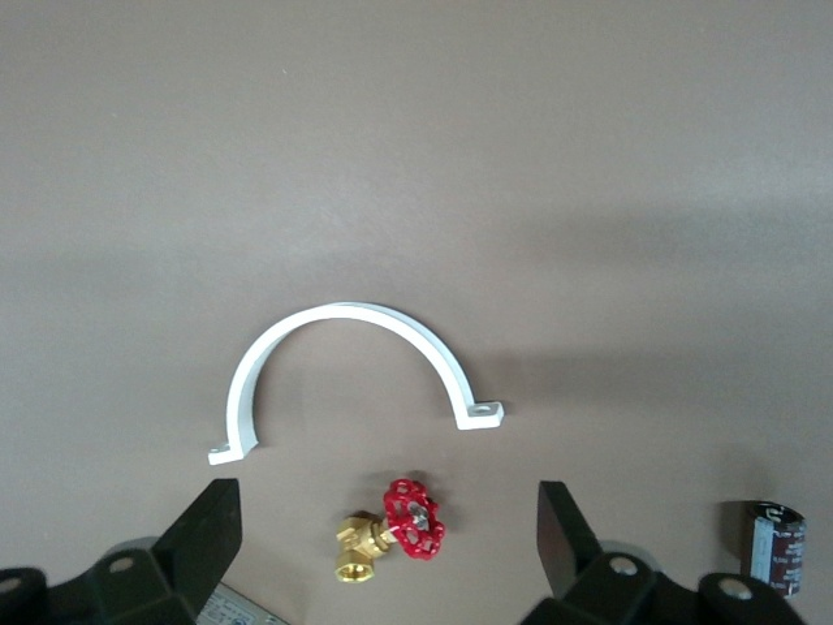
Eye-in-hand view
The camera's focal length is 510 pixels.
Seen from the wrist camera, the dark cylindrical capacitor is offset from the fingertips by 217 mm right.
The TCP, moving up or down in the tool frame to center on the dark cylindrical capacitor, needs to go 87 mm down.
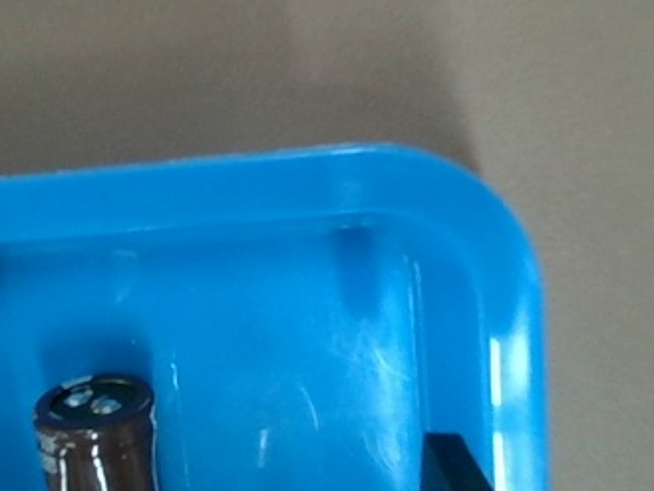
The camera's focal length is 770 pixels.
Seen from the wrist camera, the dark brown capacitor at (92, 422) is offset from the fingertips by 25 mm left.
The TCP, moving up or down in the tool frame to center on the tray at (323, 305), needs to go 28 mm up.
